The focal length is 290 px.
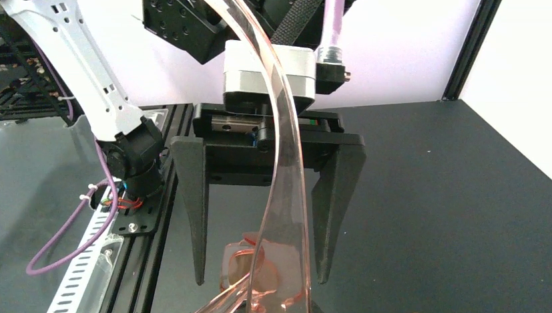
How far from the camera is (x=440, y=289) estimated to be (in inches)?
15.59

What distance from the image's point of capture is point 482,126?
0.682 meters

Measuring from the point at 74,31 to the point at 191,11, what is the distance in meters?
0.230

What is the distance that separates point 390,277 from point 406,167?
245 mm

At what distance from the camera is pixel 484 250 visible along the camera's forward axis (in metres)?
0.439

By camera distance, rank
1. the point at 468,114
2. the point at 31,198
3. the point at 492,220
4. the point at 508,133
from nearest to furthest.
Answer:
the point at 492,220 < the point at 31,198 < the point at 508,133 < the point at 468,114

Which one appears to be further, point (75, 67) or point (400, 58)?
point (400, 58)

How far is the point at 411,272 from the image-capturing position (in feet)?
1.362

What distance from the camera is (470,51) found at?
0.716 metres

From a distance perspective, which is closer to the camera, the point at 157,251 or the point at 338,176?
the point at 338,176

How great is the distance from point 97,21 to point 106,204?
0.428m

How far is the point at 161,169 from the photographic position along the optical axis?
0.554 meters

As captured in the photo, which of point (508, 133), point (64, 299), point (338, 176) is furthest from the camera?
point (508, 133)

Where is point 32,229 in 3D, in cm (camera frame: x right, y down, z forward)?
(-41.3, 12.3, 48.2)

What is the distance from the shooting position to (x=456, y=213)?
493 mm

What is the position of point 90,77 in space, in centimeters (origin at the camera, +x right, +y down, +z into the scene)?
(-24.4, -10.4, 37.4)

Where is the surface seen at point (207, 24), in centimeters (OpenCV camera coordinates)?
(-5.3, -10.1, 22.1)

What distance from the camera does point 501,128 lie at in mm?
662

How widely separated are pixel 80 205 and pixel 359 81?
680 mm

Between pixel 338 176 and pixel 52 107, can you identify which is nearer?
pixel 338 176

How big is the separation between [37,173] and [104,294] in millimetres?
350

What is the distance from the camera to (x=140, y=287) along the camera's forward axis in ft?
1.344

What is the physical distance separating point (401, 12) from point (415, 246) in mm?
517
